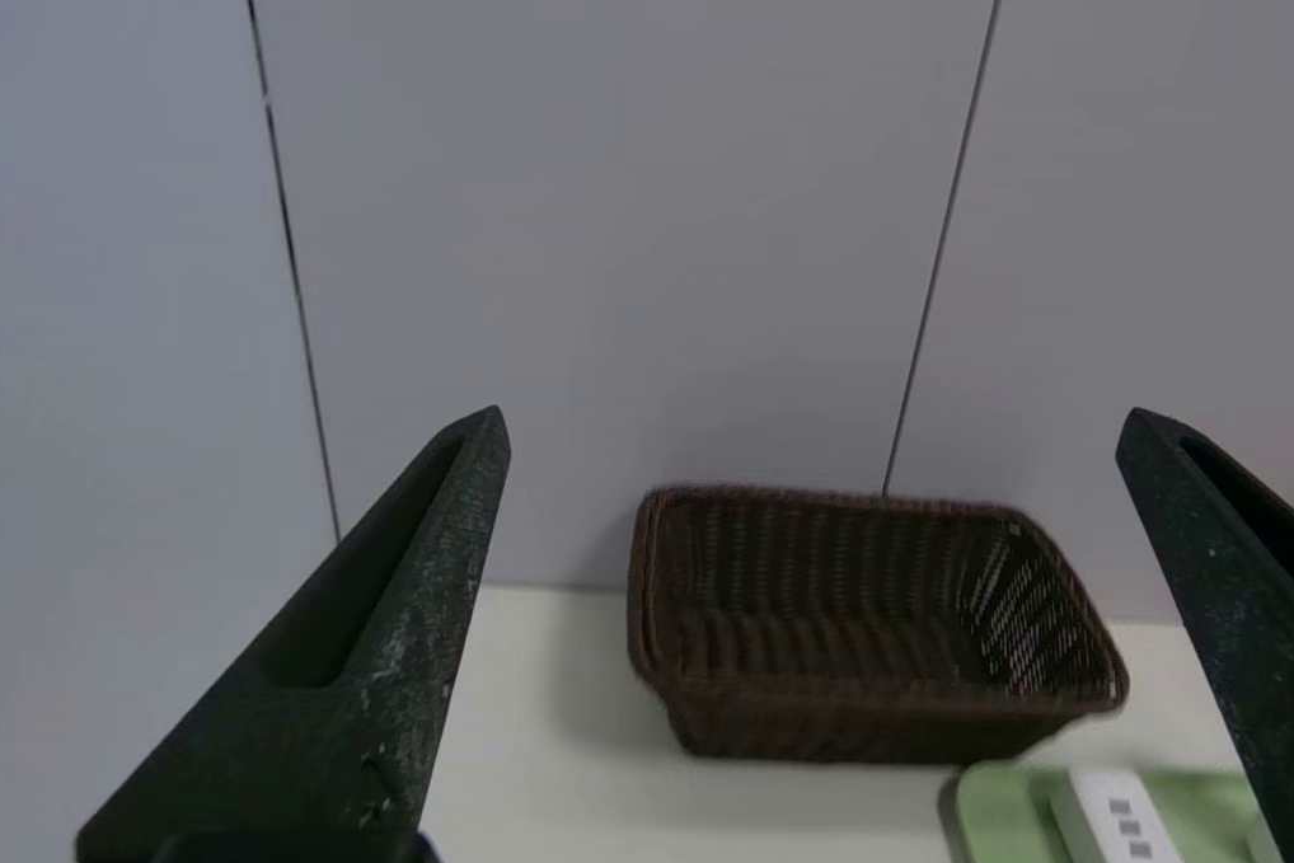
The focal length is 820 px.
Is the dark brown basket at 868,631 more or less of a hazard to an arm working on the left side of the view than to one on the right?
Less.
Would swinging the camera right bring the dark brown basket at 868,631 closer to the middle of the image?
Yes.
